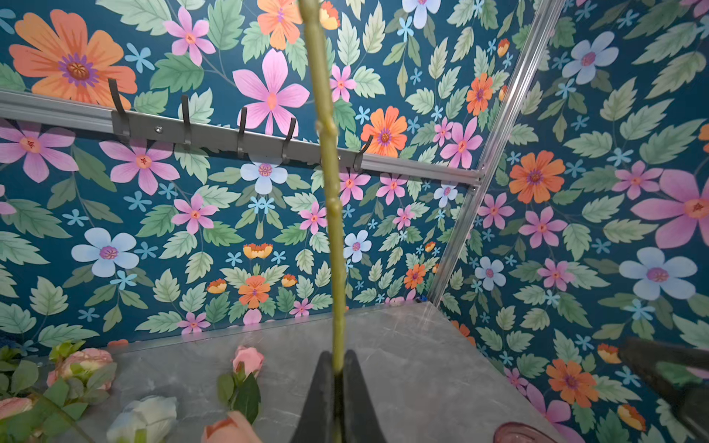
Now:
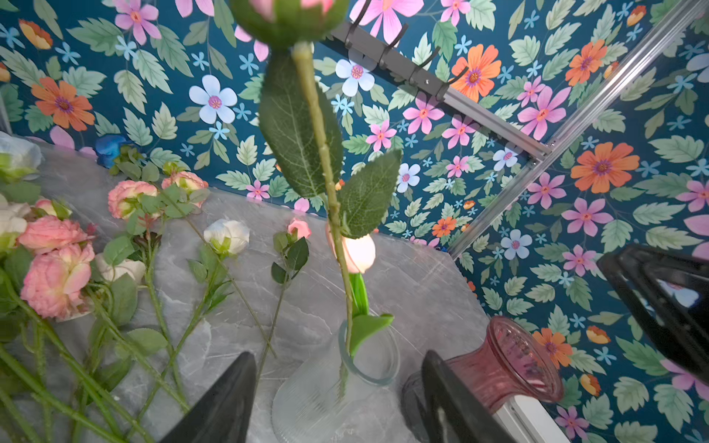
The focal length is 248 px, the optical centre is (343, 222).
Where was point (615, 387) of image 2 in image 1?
[658, 414]
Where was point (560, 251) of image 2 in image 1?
[534, 269]
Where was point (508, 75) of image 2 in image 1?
[416, 125]
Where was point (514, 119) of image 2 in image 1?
[438, 158]
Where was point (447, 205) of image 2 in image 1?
[408, 255]
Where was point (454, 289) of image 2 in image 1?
[447, 346]
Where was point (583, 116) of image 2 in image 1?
[498, 136]
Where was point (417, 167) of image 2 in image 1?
[364, 233]
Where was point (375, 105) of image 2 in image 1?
[297, 192]
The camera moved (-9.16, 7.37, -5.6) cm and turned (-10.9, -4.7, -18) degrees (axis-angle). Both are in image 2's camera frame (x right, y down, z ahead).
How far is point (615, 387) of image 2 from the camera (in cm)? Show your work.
In image 1: (658, 414)
Lens distortion: small, but non-square pixels can throw off triangulation
Estimated depth: about 54.8 cm
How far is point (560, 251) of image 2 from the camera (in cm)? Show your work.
In image 1: (534, 269)
Lens distortion: small
Without the rotation = (534, 269) rotated by (10.9, 4.7, 18) degrees = (542, 284)
Disparity in y = 284 - 251 = 33 px
Pixels from centre = 284 - 222 = 62 px
Depth = (focal length * move down - pixels from centre * move ahead) / disparity = (248 * 7.37 - 62 * (-5.6)) / 33 = (1827.76 - (-347.2)) / 33 = 2174.96 / 33 = 65.9 cm
